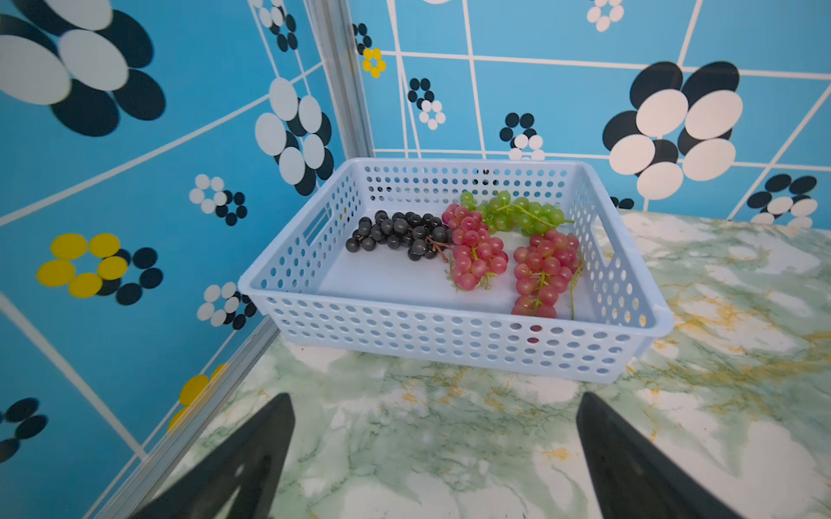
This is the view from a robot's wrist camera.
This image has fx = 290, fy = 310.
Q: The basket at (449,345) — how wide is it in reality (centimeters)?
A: approx. 33.7 cm
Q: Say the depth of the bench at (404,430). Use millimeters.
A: approx. 235 mm
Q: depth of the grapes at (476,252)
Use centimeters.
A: approx. 33.6 cm
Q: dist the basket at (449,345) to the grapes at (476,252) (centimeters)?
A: approx. 12.0 cm
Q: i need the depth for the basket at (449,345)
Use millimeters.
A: approx. 248 mm
